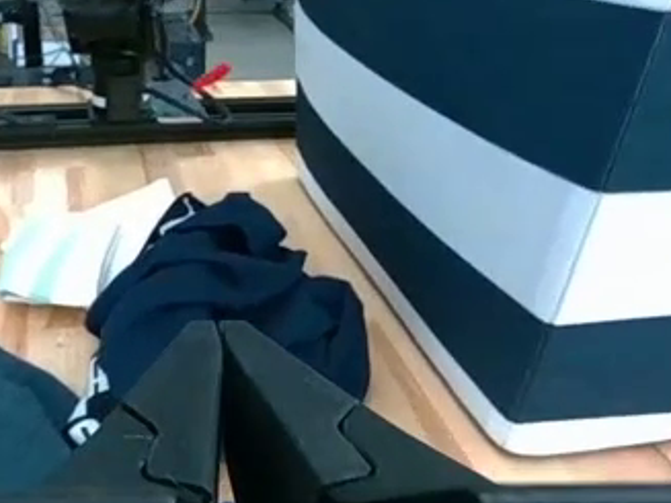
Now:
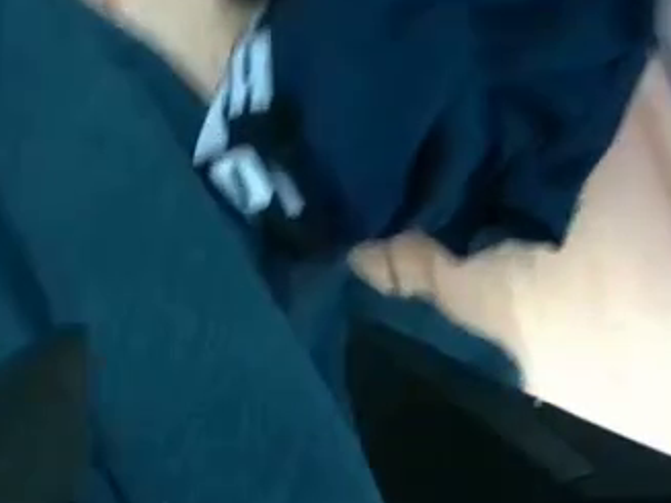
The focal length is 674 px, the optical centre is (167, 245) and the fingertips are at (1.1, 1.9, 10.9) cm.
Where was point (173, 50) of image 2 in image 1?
[60, 374]
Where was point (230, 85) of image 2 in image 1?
[89, 383]
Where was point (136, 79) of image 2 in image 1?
[27, 388]
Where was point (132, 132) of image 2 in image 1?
[20, 417]
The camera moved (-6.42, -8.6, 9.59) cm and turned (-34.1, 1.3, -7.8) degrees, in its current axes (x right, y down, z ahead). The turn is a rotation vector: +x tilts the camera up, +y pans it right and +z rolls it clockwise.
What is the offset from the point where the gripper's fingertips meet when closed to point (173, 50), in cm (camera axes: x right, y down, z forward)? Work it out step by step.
In image 1: (60, 374)
Lens distortion: small
Corrected for the turn = (60, 374) rotated by (34.1, -1.3, 7.8) degrees = (47, -63)
Disparity in x = 47 − 173 = -126 px
Pixels from centre = 47 − 167 = -120 px
Depth = (focal length × move right − pixels from centre × move ahead) / disparity = (674 × (-6.42) − (-120) × 9.59) / (-126) = (-4327.08 − (-1150.8)) / (-126) = -3176.28 / (-126) = 25.2 cm
Right of the camera = (x − centre x) × depth / focal length = (173 − 167) × 25.2 / 674 = 0.2 cm
Down from the camera = (y − centre y) × depth / focal length = (50 − 245) × 25.2 / 674 = -7.3 cm
Offset = (right, down, depth) − fingertips = (0.2, -7.3, 25.2) − (1.1, 1.9, 10.9) = (-0.9, -9.2, 14.3) cm
Between the fingers? no
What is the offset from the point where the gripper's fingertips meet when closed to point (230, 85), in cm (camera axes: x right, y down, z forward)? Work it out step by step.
In image 1: (89, 383)
Lens distortion: small
Corrected for the turn = (89, 383) rotated by (34.1, -1.3, 7.8) degrees = (77, -48)
Disparity in x = 77 − 230 = -153 px
Pixels from centre = 77 − 167 = -90 px
Depth = (focal length × move right − pixels from centre × move ahead) / disparity = (674 × (-6.42) − (-90) × 9.59) / (-153) = (-4327.08 − (-863.1)) / (-153) = -3463.98 / (-153) = 22.6 cm
Right of the camera = (x − centre x) × depth / focal length = (230 − 167) × 22.6 / 674 = 2.1 cm
Down from the camera = (y − centre y) × depth / focal length = (85 − 245) × 22.6 / 674 = -5.4 cm
Offset = (right, down, depth) − fingertips = (2.1, -5.4, 22.6) − (1.1, 1.9, 10.9) = (1.0, -7.3, 11.7) cm
Between the fingers? no
